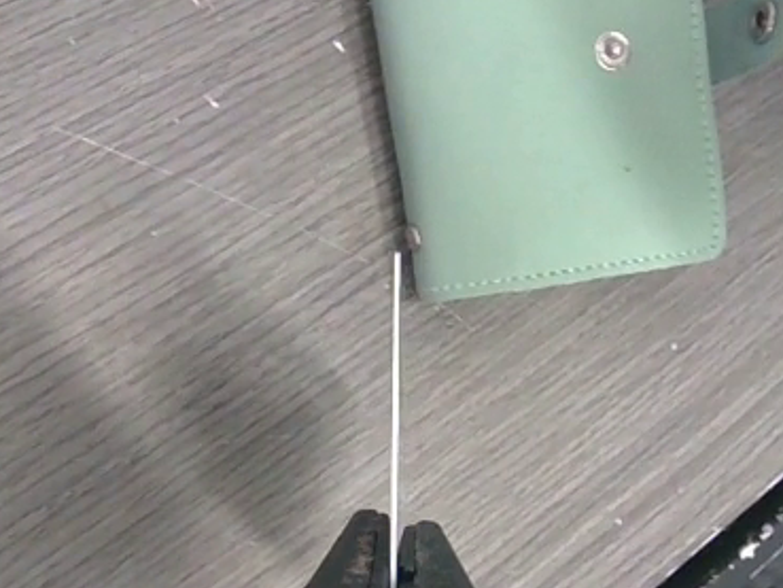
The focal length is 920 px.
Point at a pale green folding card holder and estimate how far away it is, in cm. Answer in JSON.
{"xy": [552, 58], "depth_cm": 20.9}
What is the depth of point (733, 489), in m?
0.278
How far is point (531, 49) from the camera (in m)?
0.209
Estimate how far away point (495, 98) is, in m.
0.210
